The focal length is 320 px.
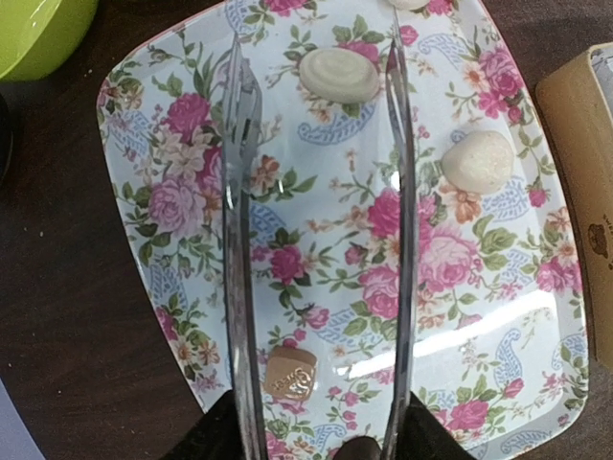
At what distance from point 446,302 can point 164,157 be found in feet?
0.539

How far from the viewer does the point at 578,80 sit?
0.333 ft

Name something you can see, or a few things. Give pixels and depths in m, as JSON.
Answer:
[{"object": "white sweets", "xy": [340, 75], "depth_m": 0.134}]

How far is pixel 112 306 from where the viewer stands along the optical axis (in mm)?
175

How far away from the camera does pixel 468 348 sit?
150 millimetres

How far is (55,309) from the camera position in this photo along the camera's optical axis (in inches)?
7.15

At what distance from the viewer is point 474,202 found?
0.471ft

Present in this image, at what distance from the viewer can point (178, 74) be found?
0.152 meters

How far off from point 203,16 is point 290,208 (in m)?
0.113

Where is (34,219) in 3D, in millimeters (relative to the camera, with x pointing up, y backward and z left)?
(15, -178, 210)

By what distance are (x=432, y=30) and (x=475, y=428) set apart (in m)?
0.226

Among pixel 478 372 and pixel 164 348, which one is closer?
pixel 478 372

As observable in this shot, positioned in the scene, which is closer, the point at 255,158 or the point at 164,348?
the point at 255,158

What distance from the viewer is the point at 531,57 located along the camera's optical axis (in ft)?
0.455

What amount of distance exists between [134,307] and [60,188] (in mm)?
100

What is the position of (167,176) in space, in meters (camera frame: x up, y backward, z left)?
(0.034, -0.158, 0.079)

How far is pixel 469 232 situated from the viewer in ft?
0.475
